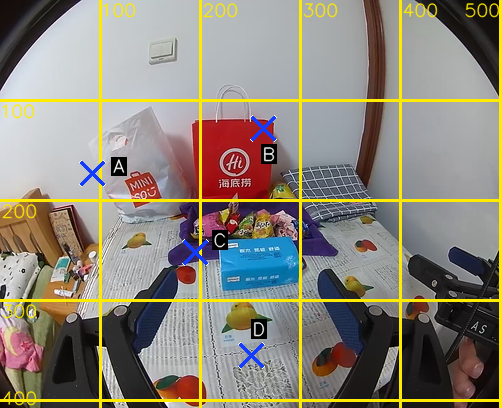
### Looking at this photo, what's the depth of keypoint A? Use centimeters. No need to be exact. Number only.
53

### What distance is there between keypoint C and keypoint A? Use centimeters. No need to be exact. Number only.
53

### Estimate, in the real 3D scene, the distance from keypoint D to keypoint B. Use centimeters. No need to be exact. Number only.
52

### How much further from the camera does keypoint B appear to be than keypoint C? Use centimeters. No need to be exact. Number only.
9

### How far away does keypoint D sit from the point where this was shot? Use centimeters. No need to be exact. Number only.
24

